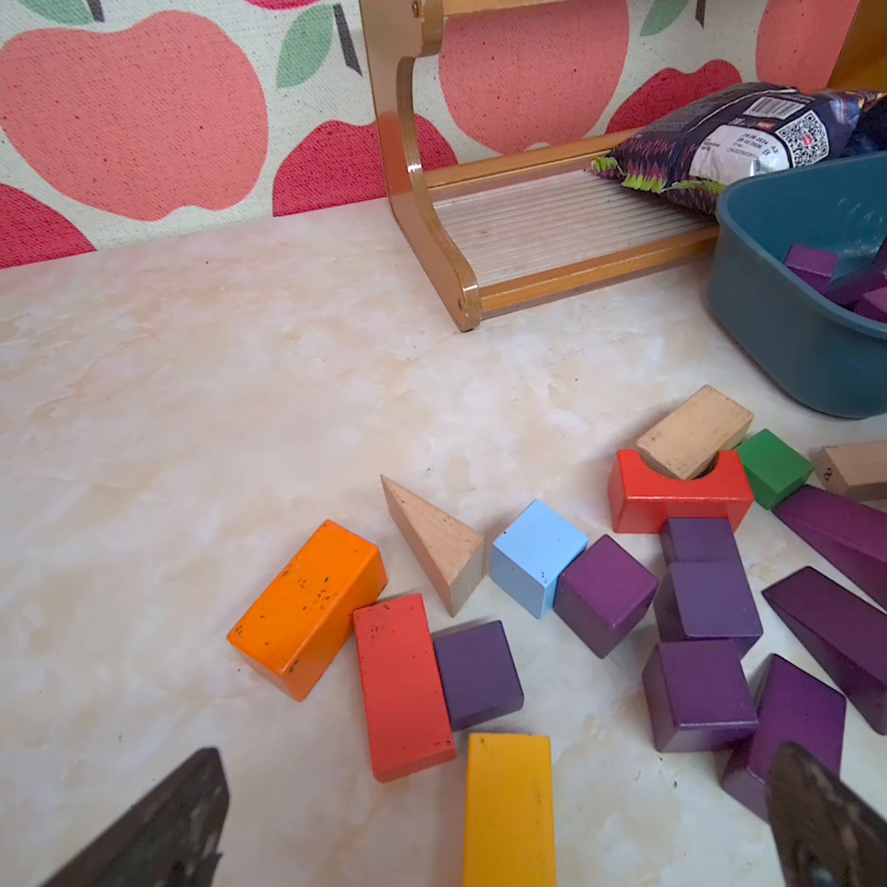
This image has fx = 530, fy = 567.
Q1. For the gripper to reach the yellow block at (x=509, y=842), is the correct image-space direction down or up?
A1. Down.

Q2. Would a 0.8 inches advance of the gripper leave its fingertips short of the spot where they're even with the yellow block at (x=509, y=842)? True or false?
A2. True.

